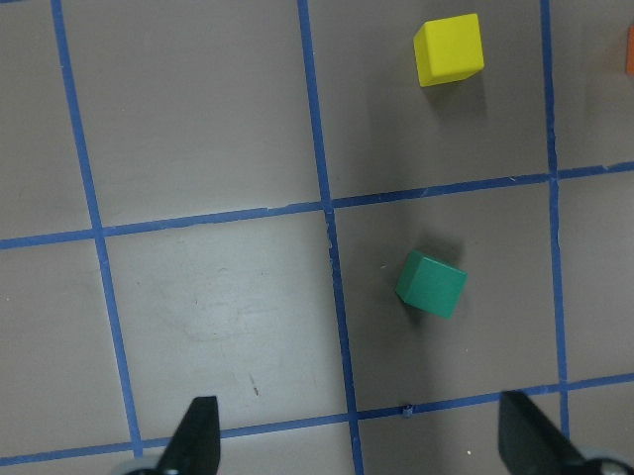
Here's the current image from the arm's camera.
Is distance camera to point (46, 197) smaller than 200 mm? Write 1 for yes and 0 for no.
0
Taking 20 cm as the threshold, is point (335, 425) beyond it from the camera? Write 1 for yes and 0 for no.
1
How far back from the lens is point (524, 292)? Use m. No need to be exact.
0.50
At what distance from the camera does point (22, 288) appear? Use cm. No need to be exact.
48
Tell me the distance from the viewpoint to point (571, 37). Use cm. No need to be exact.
46
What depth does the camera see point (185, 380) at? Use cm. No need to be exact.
50
